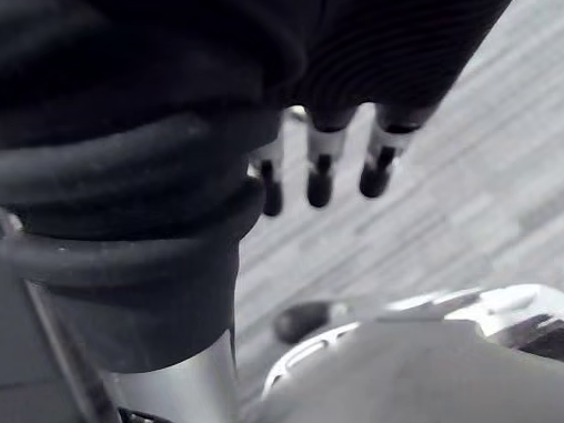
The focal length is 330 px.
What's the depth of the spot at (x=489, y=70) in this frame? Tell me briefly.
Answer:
Depth: 629 mm.
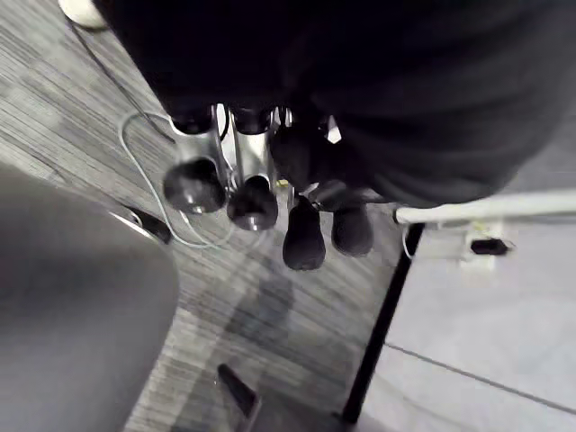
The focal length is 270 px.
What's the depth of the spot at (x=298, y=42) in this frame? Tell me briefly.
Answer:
Depth: 54 mm.
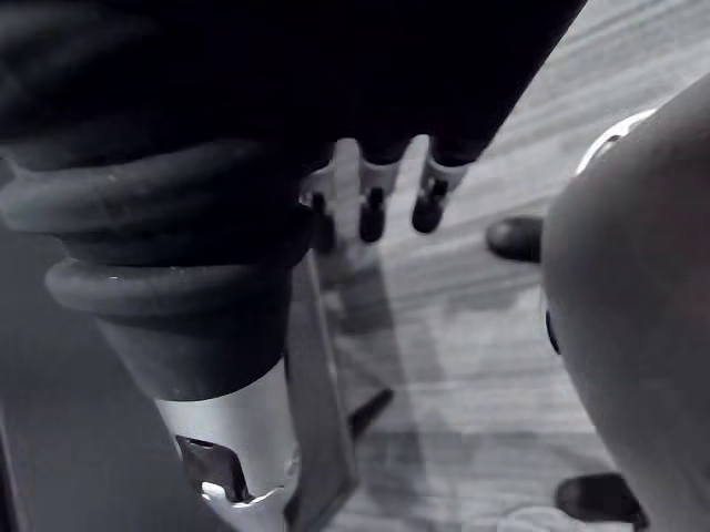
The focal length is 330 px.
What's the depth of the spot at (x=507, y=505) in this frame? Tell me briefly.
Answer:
Depth: 579 mm.
